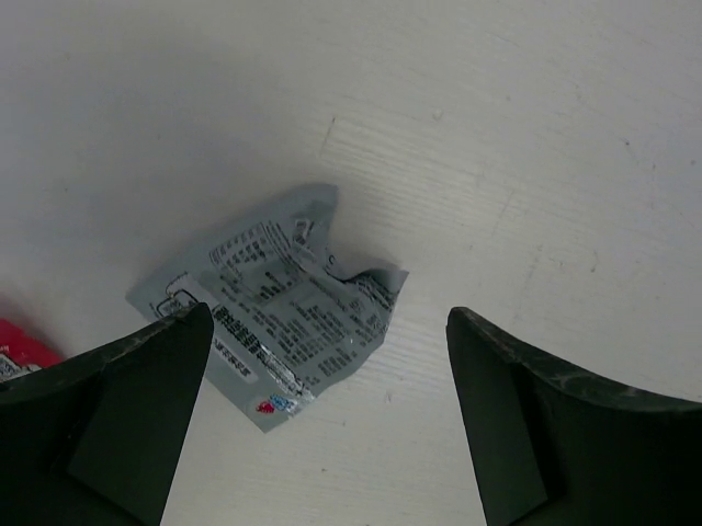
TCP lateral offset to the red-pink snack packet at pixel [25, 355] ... 13 centimetres left
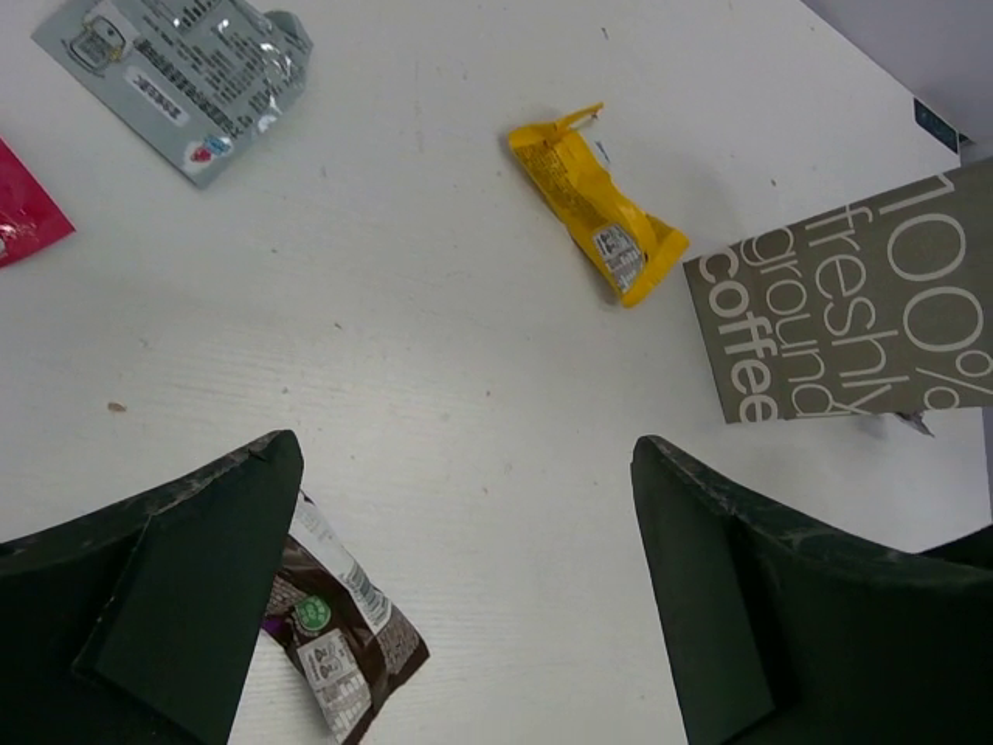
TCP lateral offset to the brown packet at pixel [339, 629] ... 6 centimetres left
